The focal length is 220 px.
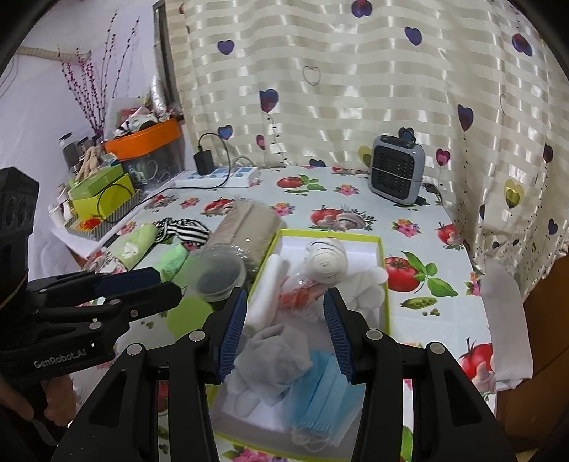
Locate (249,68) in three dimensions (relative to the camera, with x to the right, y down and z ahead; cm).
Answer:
(-8.9, -45.0, 44.7)

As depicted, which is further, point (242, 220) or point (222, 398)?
point (242, 220)

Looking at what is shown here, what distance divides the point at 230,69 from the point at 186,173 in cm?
35.3

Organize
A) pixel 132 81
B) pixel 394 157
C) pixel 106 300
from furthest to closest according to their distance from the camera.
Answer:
pixel 132 81
pixel 394 157
pixel 106 300

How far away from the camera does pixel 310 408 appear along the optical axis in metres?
0.133

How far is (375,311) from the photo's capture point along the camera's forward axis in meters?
0.207

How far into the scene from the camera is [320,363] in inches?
6.68

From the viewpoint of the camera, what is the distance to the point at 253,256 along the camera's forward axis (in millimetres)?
266

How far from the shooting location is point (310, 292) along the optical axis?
23.1 centimetres

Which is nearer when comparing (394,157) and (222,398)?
(222,398)

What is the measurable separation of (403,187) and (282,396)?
409 millimetres

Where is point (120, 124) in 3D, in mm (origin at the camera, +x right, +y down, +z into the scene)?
(-573, -403, 530)

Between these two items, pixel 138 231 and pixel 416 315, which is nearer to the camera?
pixel 416 315

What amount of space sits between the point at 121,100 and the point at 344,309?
0.861m

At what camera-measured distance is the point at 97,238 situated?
17.36 inches

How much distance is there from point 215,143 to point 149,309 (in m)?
0.626

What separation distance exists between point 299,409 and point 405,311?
0.567 ft

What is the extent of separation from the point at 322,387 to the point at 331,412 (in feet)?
0.082

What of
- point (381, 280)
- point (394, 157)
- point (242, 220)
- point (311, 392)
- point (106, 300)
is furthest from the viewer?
point (394, 157)

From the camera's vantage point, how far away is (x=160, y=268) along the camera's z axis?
1.076 ft

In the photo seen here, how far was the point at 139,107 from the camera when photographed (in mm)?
529

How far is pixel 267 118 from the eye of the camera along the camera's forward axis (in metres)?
0.526

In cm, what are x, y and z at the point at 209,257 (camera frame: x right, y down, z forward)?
(-8.9, 2.3, 25.5)
